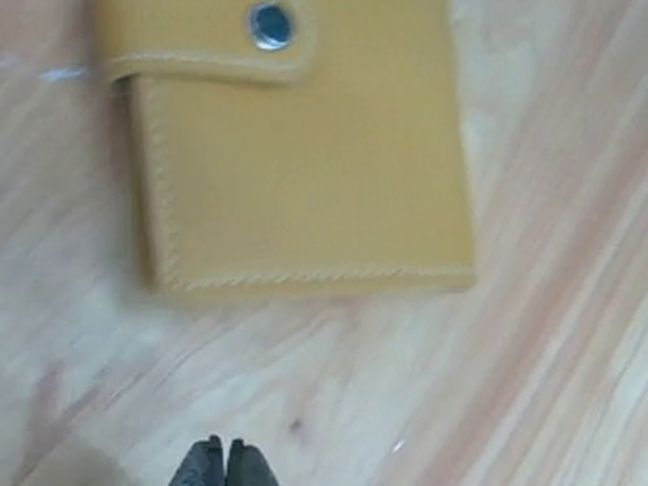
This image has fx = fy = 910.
point (x=125, y=221) depth estimate: 18.2 centimeters
depth reading for point (x=497, y=375): 21.7 centimeters
range to point (x=333, y=276): 18.5 centimeters
distant one of point (x=272, y=268), point (x=533, y=89): point (x=533, y=89)
point (x=78, y=259)-to-point (x=569, y=45) depth gap: 7.1 centimeters
